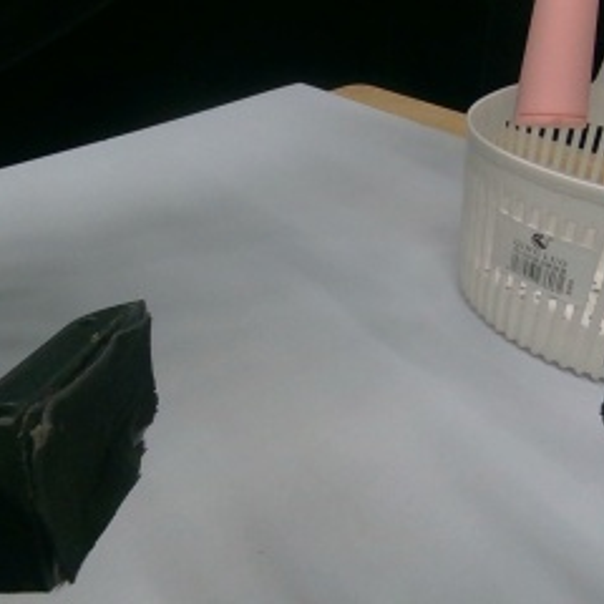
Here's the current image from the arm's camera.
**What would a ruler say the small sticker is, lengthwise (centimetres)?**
4.6 cm

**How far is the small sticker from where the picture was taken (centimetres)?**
23.7 cm

